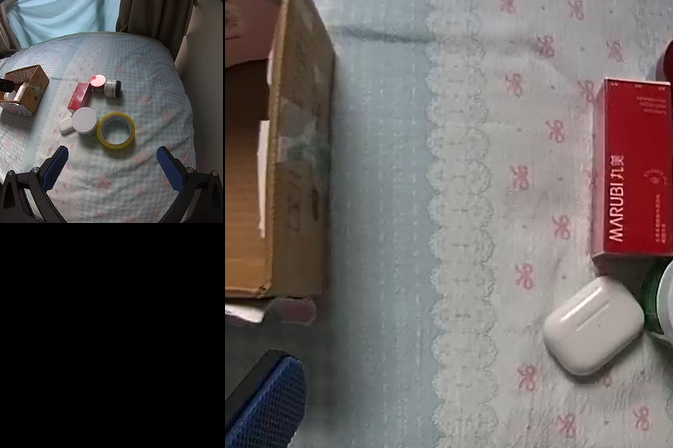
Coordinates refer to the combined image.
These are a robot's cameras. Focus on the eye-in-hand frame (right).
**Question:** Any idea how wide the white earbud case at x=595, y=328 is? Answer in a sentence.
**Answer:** Width-wise, the white earbud case at x=595, y=328 comes in at 6.1 cm.

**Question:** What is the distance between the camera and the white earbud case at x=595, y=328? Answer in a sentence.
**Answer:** The camera sees the white earbud case at x=595, y=328 at a depth of 30.2 cm.

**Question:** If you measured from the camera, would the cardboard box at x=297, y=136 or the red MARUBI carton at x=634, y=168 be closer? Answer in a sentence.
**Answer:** Of the two, the cardboard box at x=297, y=136 and the red MARUBI carton at x=634, y=168, the one nearest the camera is the cardboard box.

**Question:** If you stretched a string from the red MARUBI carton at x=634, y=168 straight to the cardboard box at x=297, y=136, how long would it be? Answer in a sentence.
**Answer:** Taking depth into account, the red MARUBI carton at x=634, y=168 and the cardboard box at x=297, y=136 are 18.9 cm apart.

